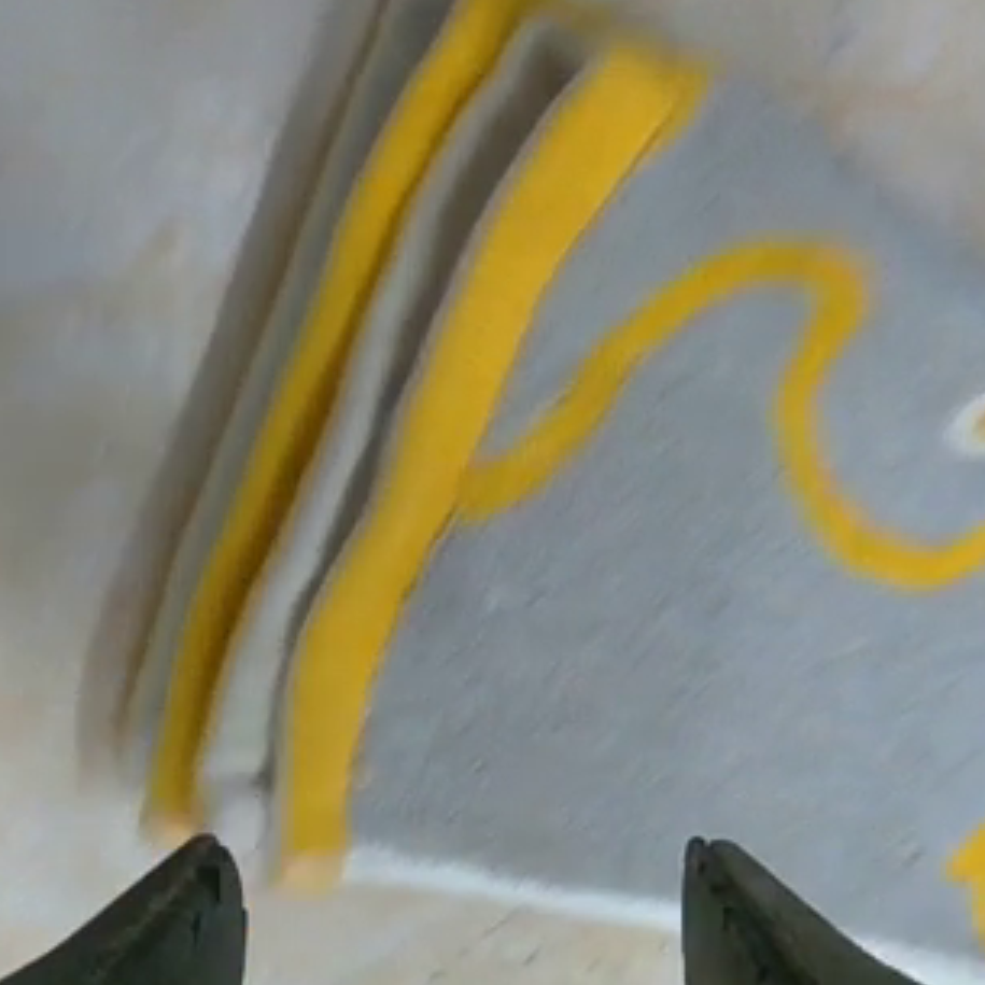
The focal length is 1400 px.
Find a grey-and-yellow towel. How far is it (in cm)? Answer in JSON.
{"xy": [695, 540], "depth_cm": 21.1}
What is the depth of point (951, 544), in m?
0.242
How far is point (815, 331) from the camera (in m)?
0.204
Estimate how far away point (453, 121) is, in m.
0.167
